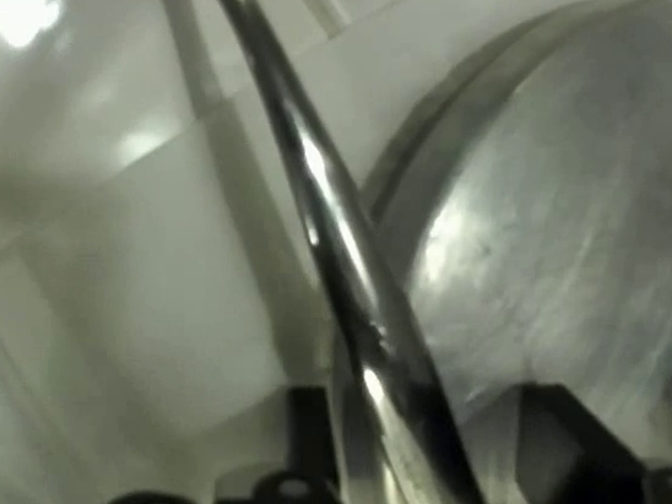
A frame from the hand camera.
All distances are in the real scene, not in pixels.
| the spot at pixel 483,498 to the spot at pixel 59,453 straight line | 7.7cm |
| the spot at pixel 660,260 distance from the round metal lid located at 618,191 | 1.9cm |
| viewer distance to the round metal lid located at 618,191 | 17.9cm |
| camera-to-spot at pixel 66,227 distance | 15.0cm |
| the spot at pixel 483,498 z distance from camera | 16.2cm |
